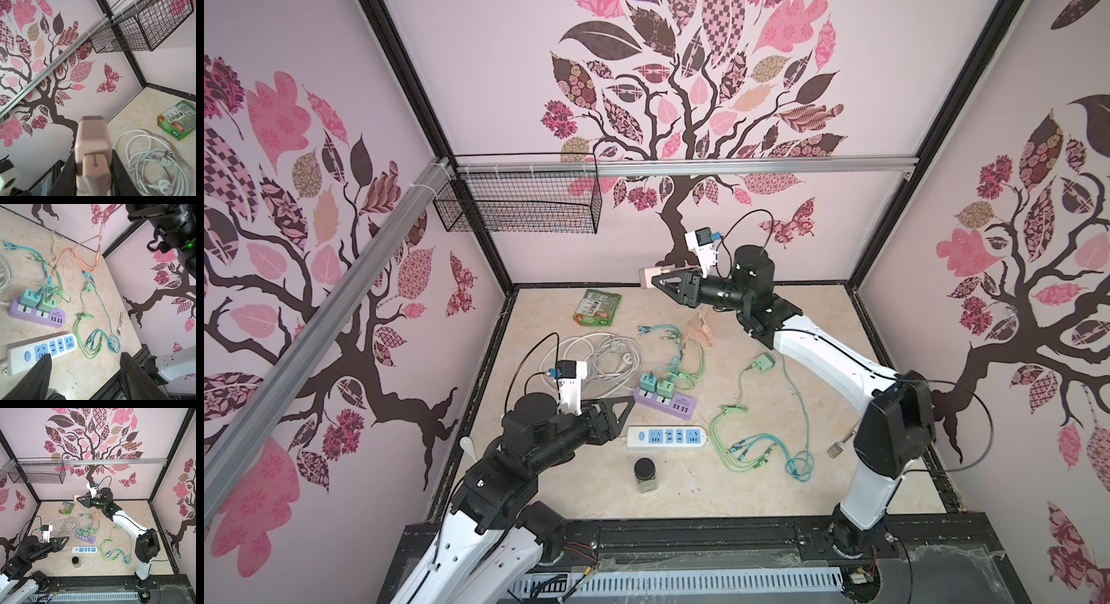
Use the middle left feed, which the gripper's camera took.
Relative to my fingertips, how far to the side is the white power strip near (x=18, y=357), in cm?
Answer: 14.9cm left.
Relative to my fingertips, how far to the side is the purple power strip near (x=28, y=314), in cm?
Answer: 15.3cm left.
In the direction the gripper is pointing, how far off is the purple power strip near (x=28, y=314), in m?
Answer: 0.188m.
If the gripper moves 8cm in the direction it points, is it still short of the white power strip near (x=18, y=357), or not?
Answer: Yes.
